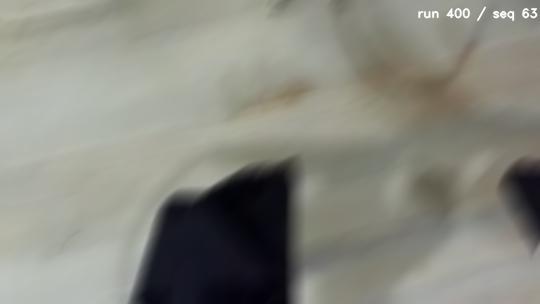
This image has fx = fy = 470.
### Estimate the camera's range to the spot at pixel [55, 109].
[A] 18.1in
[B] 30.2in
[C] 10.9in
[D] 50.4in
[A] 18.1in

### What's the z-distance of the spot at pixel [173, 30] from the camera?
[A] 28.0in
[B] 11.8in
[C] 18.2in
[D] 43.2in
[C] 18.2in

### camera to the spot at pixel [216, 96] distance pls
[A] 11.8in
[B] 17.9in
[B] 17.9in

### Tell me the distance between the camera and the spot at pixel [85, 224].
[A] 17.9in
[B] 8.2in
[A] 17.9in

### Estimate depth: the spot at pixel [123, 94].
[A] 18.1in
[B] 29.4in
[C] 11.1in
[A] 18.1in

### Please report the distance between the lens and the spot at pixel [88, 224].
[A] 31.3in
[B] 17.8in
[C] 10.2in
[B] 17.8in

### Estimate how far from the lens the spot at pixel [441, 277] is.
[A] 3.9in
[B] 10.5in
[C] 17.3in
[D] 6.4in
[C] 17.3in

